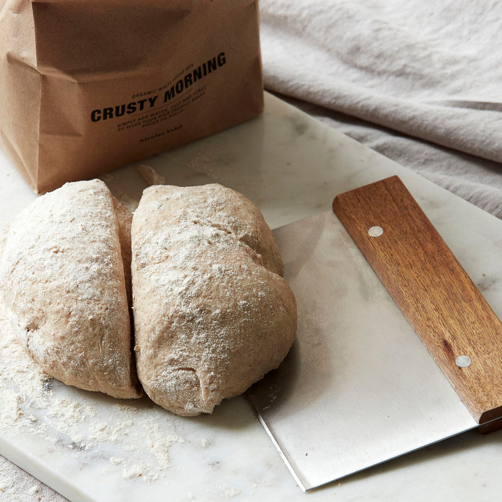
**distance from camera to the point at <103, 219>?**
I'd estimate 603 millimeters.

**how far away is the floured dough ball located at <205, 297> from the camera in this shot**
554 millimeters or so.

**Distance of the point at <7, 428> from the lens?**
About 568 millimeters.

